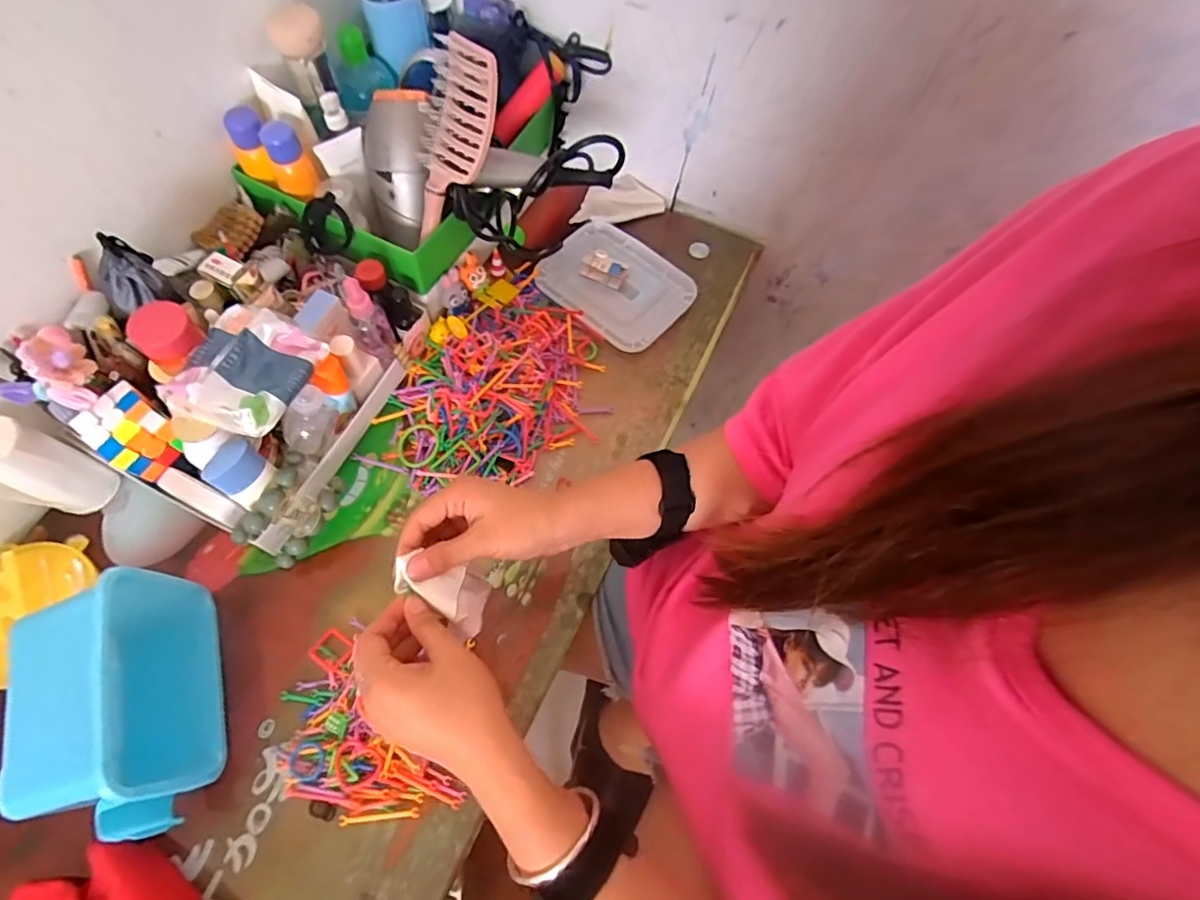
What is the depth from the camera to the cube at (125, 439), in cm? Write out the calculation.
Edges: (96, 400), (171, 468)
Physical span parallel to the image plane ≈ 8.9 cm
Span in pixels = √((171 - 96)² + (468 - 400)²) = 101 px
Focal length ≈ 570 px
Distance from the camera = focal length × physical span / span in pixels = 570 × 8.9 / 101 = 50.2 cm
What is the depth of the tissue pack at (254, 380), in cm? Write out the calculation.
Edges: (283, 318), (203, 423)
Physical span parallel to the image plane ≈ 11.3 cm
Span in pixels = √((283 - 203)² + (423 - 318)²) = 132 px
Distance from the camera = focal length × physical span / span in pixels = 570 × 11.3 / 132 = 48.8 cm
